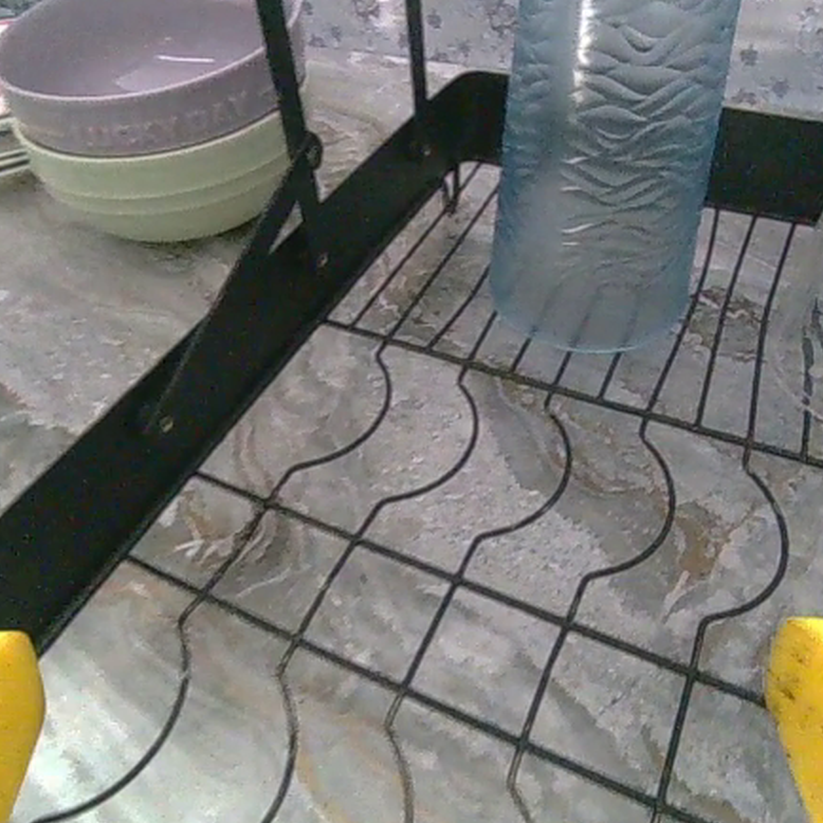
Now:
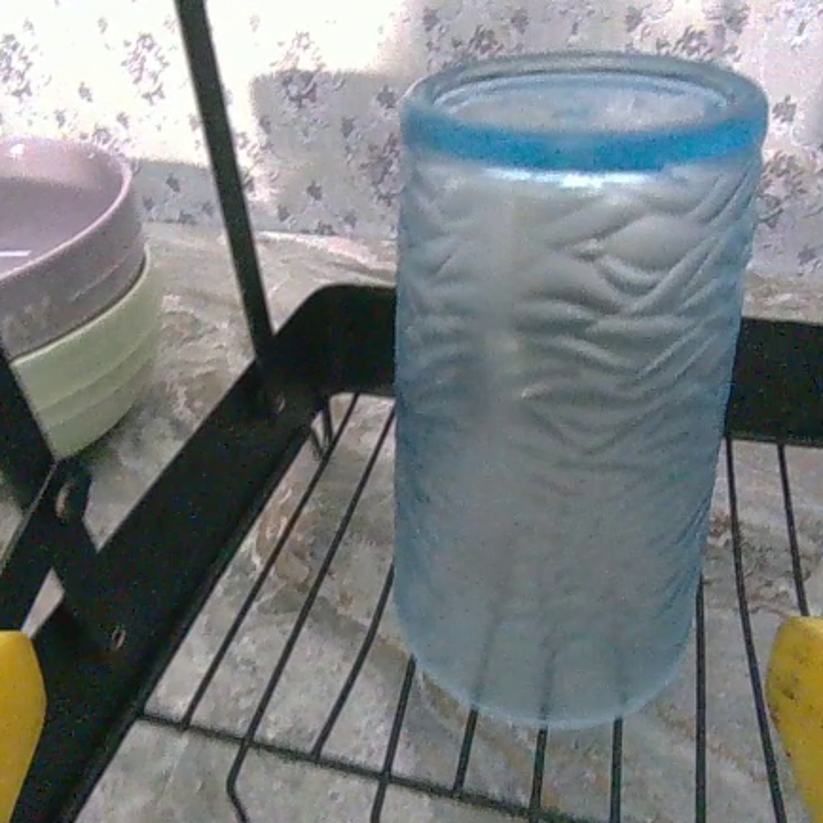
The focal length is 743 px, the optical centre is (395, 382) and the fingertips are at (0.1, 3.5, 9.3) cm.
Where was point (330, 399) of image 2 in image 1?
[460, 164]
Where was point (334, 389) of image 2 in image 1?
[464, 156]
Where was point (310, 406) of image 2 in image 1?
[445, 164]
